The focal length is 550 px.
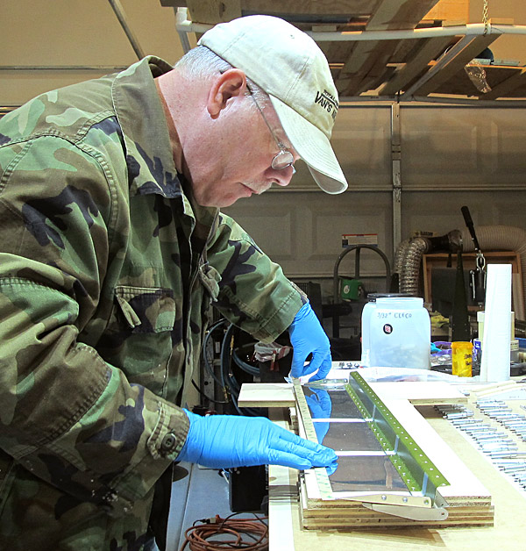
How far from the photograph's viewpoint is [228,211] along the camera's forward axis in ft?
16.7

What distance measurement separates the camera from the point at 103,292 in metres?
0.98

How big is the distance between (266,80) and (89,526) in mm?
889

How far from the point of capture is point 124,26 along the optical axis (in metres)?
3.83

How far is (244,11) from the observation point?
2.83 m

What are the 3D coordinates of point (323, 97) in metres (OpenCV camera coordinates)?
(0.13, -0.37, 1.16)

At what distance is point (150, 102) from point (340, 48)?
2673mm

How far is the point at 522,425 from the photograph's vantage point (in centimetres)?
137

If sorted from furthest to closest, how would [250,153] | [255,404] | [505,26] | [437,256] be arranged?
[437,256]
[505,26]
[255,404]
[250,153]

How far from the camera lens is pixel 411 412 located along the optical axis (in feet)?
4.39

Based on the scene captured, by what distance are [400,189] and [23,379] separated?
4.73 metres

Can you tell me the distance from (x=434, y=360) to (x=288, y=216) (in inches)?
124

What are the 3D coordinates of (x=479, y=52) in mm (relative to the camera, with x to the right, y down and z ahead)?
(1334, -1378, 3406)

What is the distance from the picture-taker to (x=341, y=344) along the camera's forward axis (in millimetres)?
3432

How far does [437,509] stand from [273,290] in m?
0.90

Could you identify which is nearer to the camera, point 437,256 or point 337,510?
point 337,510

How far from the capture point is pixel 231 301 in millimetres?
1620

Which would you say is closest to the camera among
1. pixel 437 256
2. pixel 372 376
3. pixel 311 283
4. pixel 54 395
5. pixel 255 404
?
pixel 54 395

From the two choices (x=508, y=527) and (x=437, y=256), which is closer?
(x=508, y=527)

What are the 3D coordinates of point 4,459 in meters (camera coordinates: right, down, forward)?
(-0.42, 0.30, 0.90)

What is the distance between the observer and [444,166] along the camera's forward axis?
17.1 feet

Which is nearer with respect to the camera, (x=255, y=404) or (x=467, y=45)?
(x=255, y=404)

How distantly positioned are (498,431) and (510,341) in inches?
27.4
